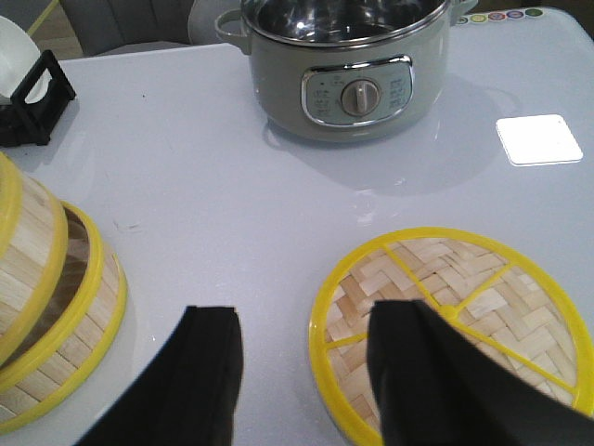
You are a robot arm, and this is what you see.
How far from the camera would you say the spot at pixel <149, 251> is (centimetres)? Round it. Roughly 49 cm from the viewpoint.
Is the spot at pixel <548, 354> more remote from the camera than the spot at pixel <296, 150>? No
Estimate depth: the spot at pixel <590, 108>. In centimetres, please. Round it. Somewhere near 56 cm.
